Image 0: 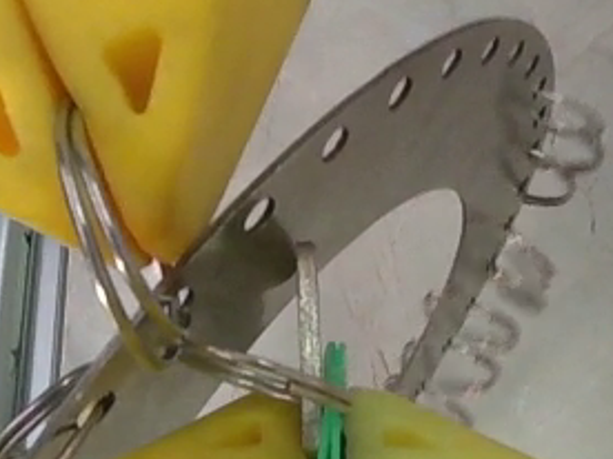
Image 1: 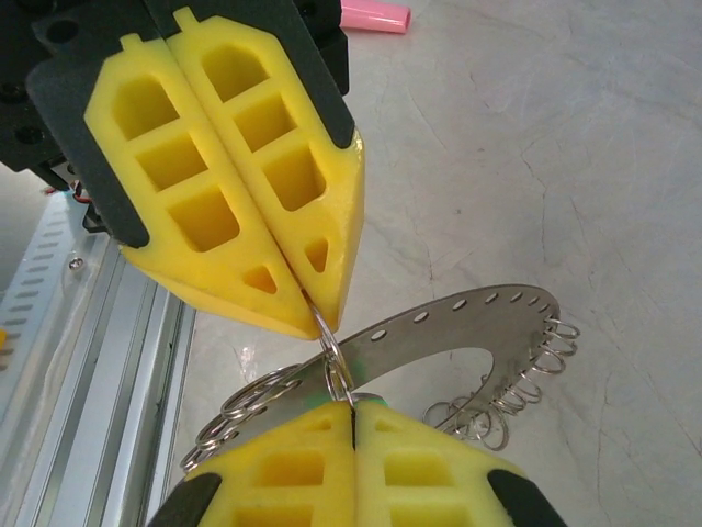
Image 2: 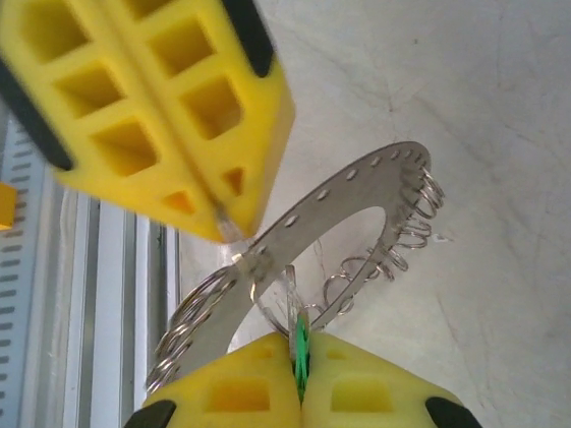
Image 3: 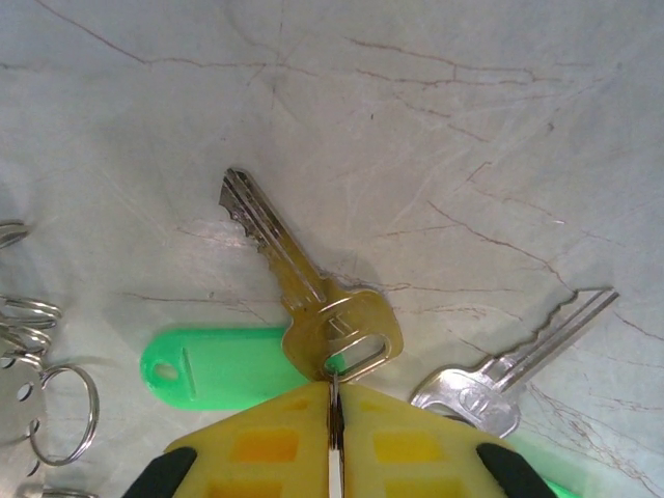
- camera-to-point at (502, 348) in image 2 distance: 208 mm
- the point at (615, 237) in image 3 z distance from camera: 78 mm
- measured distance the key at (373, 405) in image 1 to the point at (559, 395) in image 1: 166 mm
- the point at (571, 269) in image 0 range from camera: 235 mm
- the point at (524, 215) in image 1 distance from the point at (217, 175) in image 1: 240 mm
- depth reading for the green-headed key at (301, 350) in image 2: 78 mm
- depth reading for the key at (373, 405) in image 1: 88 mm
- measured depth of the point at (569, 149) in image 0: 248 mm
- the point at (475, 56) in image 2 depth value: 254 mm
